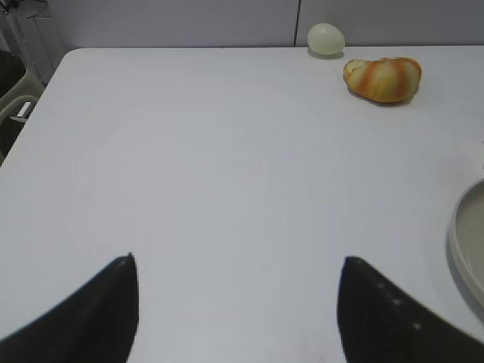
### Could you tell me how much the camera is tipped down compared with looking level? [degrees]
46°

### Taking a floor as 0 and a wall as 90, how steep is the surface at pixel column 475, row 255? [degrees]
5°

